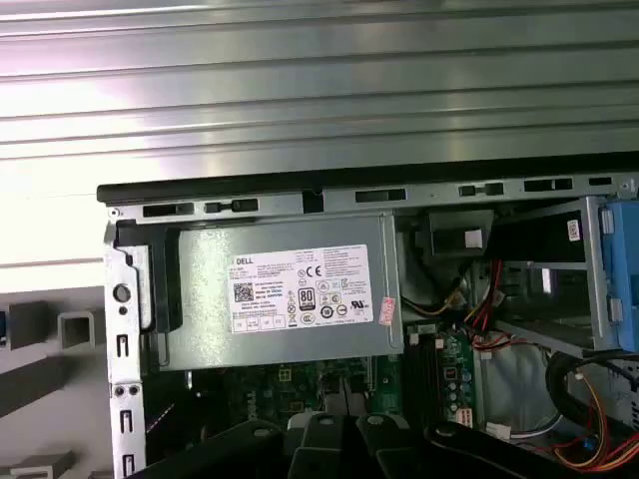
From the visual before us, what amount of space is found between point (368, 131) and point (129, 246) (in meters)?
0.26

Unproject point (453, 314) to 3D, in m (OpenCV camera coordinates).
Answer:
(0.118, 0.062, 0.346)

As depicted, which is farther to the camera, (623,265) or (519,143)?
(519,143)

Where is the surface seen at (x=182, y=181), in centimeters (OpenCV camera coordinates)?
(-7.2, -3.3, 20.6)

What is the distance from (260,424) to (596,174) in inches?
8.44

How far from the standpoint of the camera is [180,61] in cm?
38.0

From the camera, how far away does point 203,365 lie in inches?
8.39

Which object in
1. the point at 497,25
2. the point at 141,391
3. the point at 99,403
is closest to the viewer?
the point at 141,391

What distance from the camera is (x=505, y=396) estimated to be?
364 mm

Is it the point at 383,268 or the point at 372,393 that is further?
the point at 372,393

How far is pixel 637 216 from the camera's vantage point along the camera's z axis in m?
0.21

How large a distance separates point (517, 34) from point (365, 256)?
1.059 ft

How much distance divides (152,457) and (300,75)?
33.4 cm

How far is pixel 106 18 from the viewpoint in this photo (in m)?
0.38

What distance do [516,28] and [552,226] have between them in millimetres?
246

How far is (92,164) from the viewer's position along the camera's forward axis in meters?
0.38

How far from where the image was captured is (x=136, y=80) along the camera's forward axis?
0.38 m

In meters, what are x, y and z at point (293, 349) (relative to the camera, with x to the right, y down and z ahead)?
(-0.014, 0.057, 0.214)

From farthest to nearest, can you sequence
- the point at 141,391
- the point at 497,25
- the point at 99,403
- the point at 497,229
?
the point at 497,25 > the point at 99,403 > the point at 497,229 > the point at 141,391

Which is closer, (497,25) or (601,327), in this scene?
(601,327)

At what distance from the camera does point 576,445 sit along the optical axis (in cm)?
35.2

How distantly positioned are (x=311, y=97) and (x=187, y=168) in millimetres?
137

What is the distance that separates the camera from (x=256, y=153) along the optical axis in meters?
0.38
